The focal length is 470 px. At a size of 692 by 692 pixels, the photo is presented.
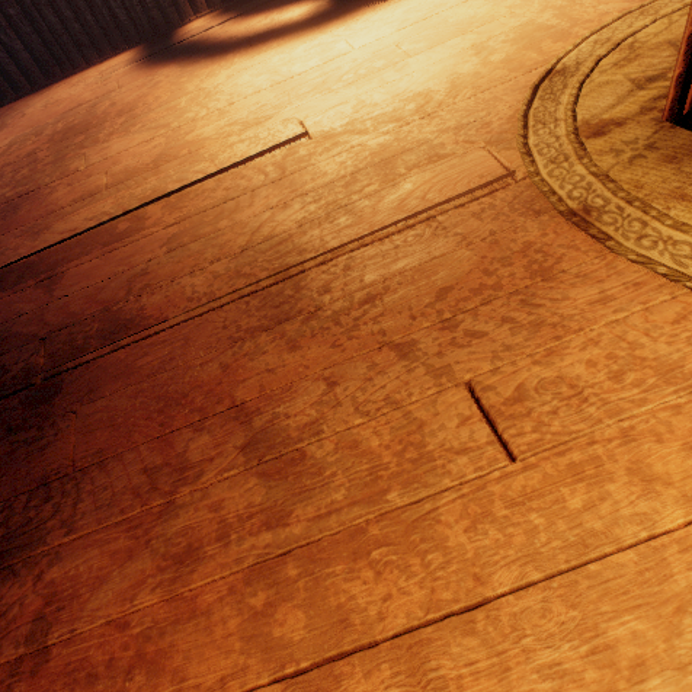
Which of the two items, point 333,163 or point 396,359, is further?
point 333,163

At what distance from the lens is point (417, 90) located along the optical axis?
2.45 metres

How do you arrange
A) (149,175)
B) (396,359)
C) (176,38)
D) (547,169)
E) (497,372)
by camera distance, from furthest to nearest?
(176,38)
(149,175)
(547,169)
(396,359)
(497,372)

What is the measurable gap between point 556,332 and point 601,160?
0.79 metres

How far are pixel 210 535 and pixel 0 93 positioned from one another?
5.80m

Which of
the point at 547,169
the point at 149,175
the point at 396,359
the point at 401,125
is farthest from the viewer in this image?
the point at 149,175

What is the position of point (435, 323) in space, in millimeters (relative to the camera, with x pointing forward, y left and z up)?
(1413, -264, 64)

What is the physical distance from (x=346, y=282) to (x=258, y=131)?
1445 mm

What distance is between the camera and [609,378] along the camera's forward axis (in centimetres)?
116

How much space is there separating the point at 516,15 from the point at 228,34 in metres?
2.63

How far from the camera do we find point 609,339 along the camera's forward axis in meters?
1.23

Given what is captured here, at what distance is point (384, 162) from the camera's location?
2.09 m

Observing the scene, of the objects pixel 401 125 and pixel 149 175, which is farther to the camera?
pixel 149 175

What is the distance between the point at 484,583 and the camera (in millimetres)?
935

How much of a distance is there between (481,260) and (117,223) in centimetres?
188

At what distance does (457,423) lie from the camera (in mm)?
1180

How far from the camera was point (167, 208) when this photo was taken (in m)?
2.35

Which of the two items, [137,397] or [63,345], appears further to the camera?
[63,345]

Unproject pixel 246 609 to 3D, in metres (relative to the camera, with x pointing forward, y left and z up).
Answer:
(1.01, 0.22, -0.59)

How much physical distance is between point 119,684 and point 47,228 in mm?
2417

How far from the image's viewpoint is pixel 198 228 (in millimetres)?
2138

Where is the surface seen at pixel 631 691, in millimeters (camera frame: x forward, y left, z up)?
(783, -477, -580)

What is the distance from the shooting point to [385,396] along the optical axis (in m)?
1.29
